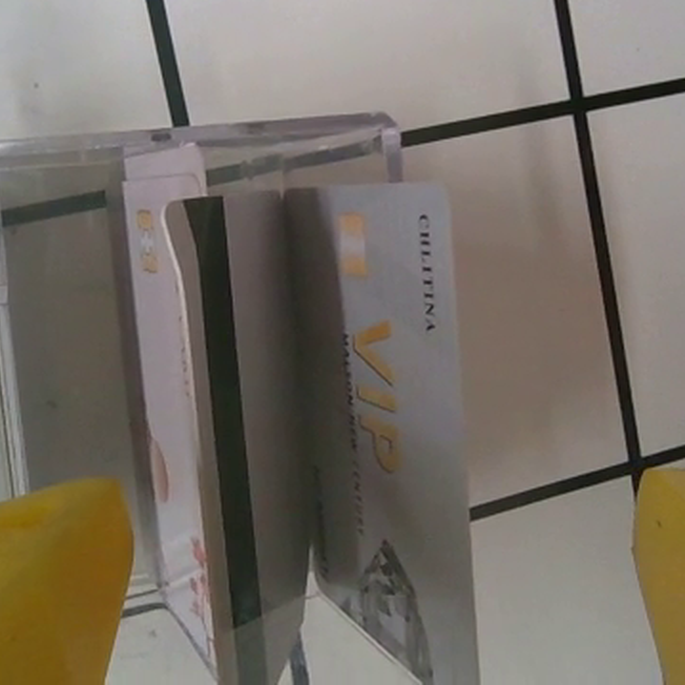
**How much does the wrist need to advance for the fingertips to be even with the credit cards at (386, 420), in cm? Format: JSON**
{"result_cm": 3.0}

